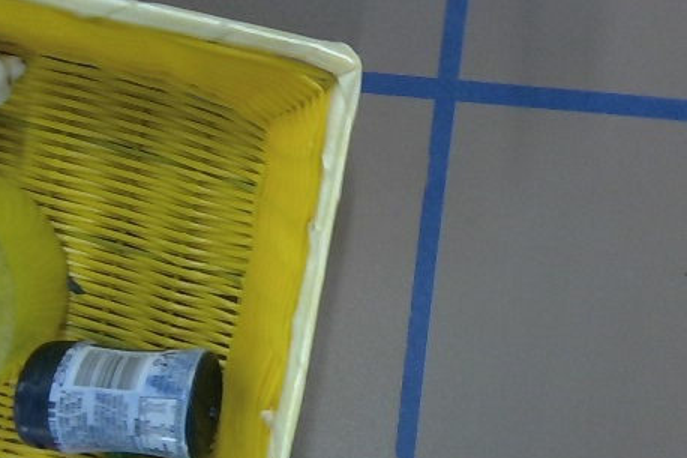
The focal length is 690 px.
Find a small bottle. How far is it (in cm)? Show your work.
Location: (86, 397)
Edges: (16, 394), (219, 406)
Size in pixels = sqrt((219 - 16)**2 + (406 - 394)**2) = 203 px
Physical size ~ 8.6 cm
Distance = focal length * physical size / size in pixels = 690 * 8.6 / 203 = 29.2 cm
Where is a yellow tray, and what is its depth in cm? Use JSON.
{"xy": [176, 138], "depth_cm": 32.3}
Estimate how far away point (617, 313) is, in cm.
33.6
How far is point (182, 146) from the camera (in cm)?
32.2
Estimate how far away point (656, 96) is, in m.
0.325
